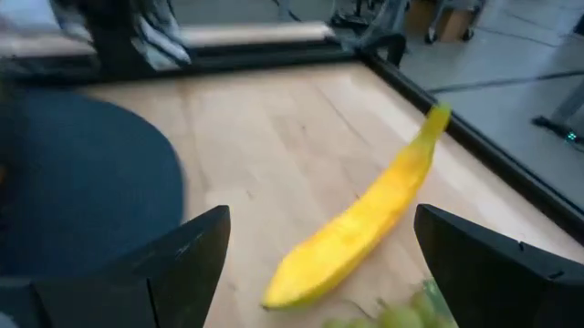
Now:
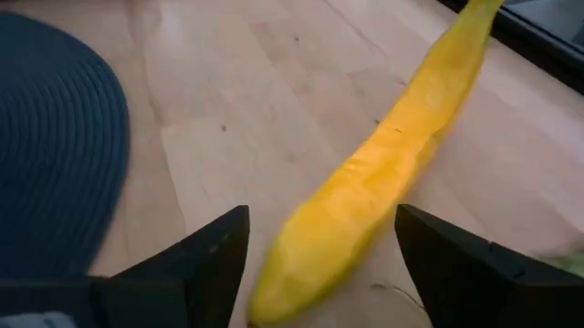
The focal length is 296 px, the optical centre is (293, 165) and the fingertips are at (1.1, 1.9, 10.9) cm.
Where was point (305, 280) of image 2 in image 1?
[294, 288]
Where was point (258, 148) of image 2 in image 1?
[274, 211]
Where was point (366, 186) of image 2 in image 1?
[343, 238]
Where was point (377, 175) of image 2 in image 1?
[352, 233]
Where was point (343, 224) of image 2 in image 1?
[326, 259]
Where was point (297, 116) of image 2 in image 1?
[300, 188]
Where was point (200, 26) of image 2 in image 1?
[233, 115]
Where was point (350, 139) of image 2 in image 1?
[336, 208]
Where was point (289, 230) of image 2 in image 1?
[287, 261]
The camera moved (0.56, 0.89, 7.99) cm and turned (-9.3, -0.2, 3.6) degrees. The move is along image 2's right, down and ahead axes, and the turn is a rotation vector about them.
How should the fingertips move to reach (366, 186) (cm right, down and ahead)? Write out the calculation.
Same point in image 1: (343, 238)
Lens distortion: small
With the camera's turn undone = (343, 238) rotated by (9.3, 0.2, -3.6) degrees = (346, 185)
Parallax in x = 346 - 366 = -20 px
Pixels from centre = 346 - 293 = 53 px
Depth = (focal length * move right - pixels from centre * move ahead) / parallax = (296 * 0.56 - 53 * 7.99) / (-20) = (165.76 - 423.47) / (-20) = -257.71 / (-20) = 12.9 cm
Right of the camera = (x - centre x) * depth / focal length = (366 - 293) * 12.9 / 296 = 3.2 cm
Down from the camera = (y - centre y) * depth / focal length = (186 - 165) * 12.9 / 296 = 0.9 cm
Offset = (right, down, depth) - fingertips = (3.2, 0.9, 12.9) - (1.1, 1.9, 10.9) = (2.1, -1.0, 2.0) cm
If I closed now, would that point be between the fingertips? no
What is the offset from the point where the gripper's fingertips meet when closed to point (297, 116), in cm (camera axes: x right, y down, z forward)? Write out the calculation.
Same point in image 1: (300, 188)
Lens distortion: small, but the shift is too small to rely on once the turn is undone
Depth by eye ≈ 18.9 cm
Right of the camera = (x - centre x) * depth / focal length = (297 - 293) * 18.9 / 296 = 0.3 cm
Down from the camera = (y - centre y) * depth / focal length = (116 - 165) * 18.9 / 296 = -3.1 cm
Offset = (right, down, depth) - fingertips = (0.3, -3.1, 18.9) - (1.1, 1.9, 10.9) = (-0.8, -5.0, 8.0) cm
If I closed now, would that point be between the fingertips? no
